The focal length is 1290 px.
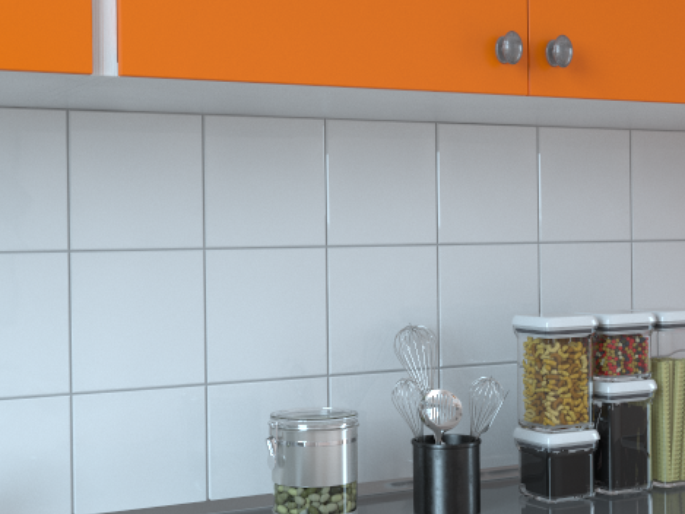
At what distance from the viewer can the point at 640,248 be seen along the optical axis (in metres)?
2.13

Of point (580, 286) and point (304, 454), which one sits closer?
point (304, 454)

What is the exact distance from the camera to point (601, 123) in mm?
2011

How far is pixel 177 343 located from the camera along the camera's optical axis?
177cm

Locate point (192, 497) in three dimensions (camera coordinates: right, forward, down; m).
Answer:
(-0.20, 1.78, 0.33)

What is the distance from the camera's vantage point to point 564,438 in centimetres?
180

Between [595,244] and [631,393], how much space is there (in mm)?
319

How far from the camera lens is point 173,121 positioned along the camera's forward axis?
1.76 meters

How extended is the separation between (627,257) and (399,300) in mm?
435

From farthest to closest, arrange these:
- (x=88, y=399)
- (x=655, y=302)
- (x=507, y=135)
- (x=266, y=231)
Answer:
(x=655, y=302)
(x=507, y=135)
(x=266, y=231)
(x=88, y=399)

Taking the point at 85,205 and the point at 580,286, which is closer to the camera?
the point at 85,205

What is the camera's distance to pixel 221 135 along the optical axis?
5.89 ft

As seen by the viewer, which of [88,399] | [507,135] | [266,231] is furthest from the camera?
[507,135]

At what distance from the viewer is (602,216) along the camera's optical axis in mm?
2096

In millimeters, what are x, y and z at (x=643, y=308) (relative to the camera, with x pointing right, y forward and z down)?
(461, 1968, 79)

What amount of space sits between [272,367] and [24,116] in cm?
48

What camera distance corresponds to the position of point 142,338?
175cm

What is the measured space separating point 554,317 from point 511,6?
17.9 inches

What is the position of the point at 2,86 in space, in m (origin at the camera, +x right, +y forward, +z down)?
(-0.38, 1.45, -0.19)

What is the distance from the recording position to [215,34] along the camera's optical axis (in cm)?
141

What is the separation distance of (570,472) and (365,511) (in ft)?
0.96

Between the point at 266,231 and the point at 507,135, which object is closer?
the point at 266,231

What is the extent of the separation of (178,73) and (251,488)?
678mm
